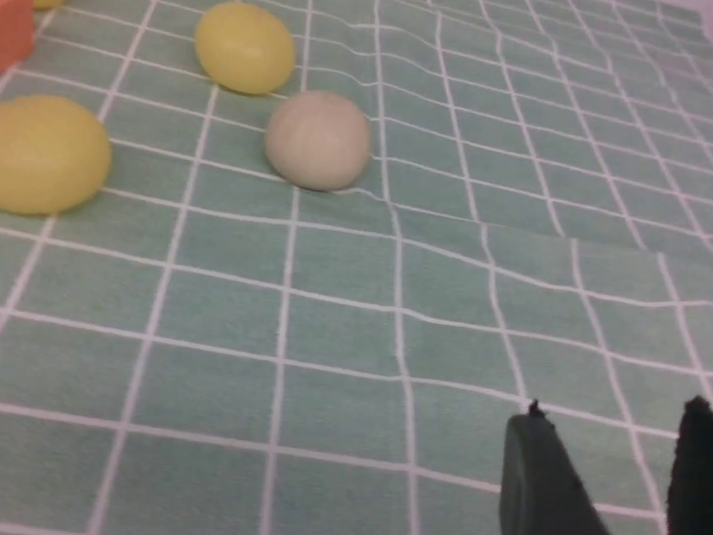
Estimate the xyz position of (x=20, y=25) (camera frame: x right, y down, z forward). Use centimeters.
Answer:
(-16.5, -11.9, 36.5)

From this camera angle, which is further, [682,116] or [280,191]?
[682,116]

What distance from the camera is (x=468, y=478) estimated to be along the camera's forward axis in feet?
0.846

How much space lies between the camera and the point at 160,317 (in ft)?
0.907

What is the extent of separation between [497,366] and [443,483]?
64mm

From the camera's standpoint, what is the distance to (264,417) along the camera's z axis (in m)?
0.255

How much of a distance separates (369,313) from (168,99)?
0.164m

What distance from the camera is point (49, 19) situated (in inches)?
16.38

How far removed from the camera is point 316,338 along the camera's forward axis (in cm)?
28.9

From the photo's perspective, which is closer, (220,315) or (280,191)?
(220,315)

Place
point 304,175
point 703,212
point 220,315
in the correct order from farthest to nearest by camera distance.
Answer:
point 703,212 → point 304,175 → point 220,315

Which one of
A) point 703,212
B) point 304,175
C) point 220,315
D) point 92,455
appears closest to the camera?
point 92,455

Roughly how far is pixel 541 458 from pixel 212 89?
343mm

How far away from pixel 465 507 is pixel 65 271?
0.170 metres

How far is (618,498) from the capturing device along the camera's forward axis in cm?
26.7

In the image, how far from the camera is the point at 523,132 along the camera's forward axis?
0.454m

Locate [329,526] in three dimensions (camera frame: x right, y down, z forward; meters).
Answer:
(-0.008, 0.081, 0.231)

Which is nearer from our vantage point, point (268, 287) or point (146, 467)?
point (146, 467)

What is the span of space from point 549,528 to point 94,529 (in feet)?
0.546

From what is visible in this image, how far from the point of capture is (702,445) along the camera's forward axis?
0.101m

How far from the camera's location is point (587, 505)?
86mm

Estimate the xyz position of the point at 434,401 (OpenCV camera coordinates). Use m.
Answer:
(0.029, 0.050, 0.280)

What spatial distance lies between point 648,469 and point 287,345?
0.465 ft
